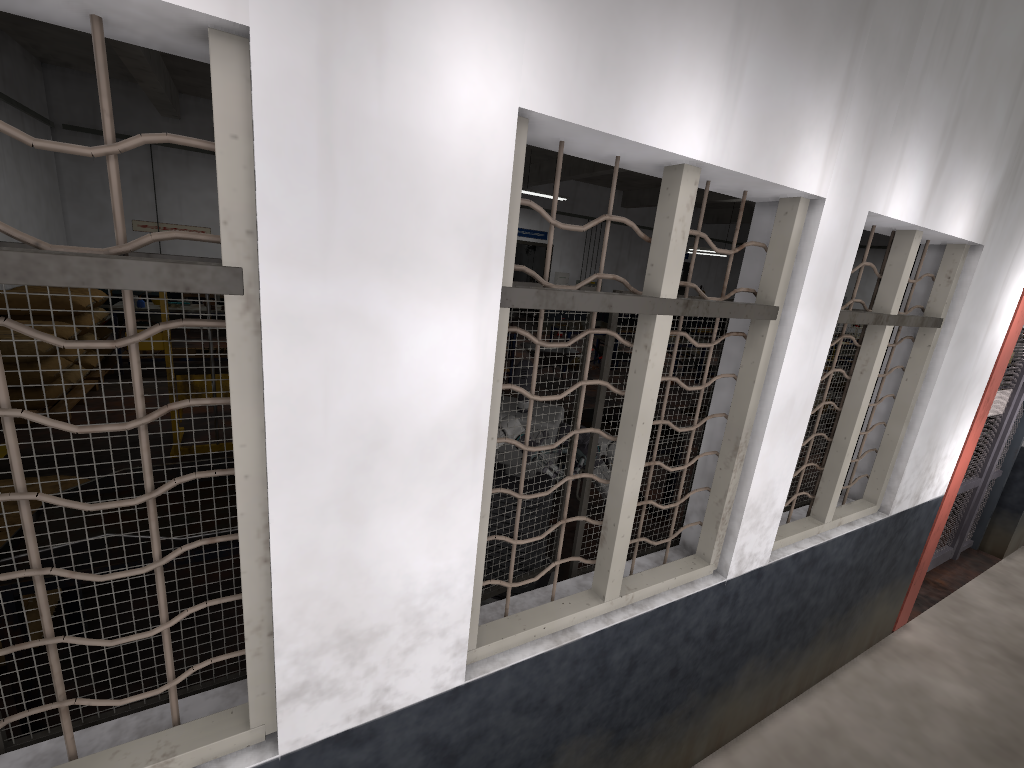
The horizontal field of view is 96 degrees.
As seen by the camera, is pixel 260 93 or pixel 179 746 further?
pixel 179 746

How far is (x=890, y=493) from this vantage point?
2.073 meters

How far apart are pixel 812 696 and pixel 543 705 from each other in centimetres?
174.4

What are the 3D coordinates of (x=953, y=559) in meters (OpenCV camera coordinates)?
(3.322, 1.320, 3.456)

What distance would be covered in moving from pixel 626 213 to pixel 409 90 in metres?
12.964

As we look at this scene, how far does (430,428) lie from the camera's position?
32.70 inches

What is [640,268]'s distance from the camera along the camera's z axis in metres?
13.261

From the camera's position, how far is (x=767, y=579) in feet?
5.454

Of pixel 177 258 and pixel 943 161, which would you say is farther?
pixel 943 161

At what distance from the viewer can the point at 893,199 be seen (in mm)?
1371

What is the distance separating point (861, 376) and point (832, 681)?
1.603m

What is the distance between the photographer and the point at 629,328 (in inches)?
522.21

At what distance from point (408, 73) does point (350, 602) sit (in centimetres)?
88.3

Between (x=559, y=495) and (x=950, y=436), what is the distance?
243.4 cm

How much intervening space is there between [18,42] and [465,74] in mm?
9162

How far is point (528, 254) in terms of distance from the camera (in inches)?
619.86

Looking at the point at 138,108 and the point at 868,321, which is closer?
the point at 868,321

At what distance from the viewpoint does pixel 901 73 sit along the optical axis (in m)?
1.220

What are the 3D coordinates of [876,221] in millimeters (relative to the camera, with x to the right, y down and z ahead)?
(1184, -528, 1492)

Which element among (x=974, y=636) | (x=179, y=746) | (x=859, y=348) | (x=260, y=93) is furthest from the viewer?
(x=974, y=636)

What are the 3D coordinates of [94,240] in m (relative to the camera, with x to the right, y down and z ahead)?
(-6.794, -2.335, 7.474)

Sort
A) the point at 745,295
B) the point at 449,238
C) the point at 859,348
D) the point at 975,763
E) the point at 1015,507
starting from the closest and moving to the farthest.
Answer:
1. the point at 449,238
2. the point at 745,295
3. the point at 859,348
4. the point at 975,763
5. the point at 1015,507

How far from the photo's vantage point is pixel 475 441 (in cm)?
88.6
